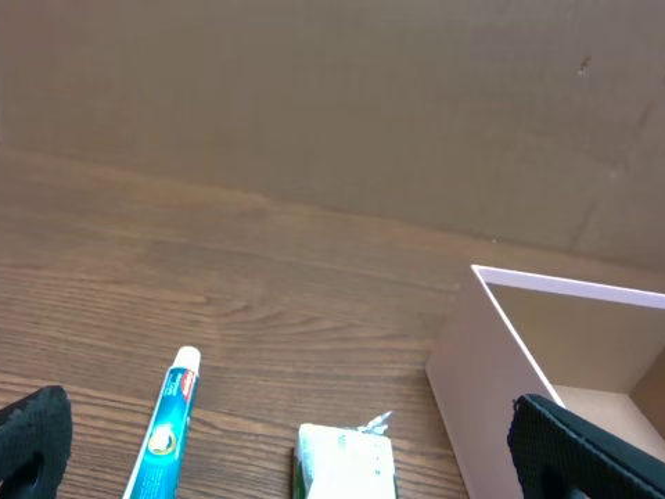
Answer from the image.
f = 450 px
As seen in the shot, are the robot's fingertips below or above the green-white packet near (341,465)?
above
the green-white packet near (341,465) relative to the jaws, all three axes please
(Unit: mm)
right: 27 / down: 143 / forward: 100
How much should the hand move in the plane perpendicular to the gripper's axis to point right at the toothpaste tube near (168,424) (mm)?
left: 73 / down: 134
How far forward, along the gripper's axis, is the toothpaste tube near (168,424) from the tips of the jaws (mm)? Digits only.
119
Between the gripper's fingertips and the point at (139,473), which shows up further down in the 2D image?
the point at (139,473)
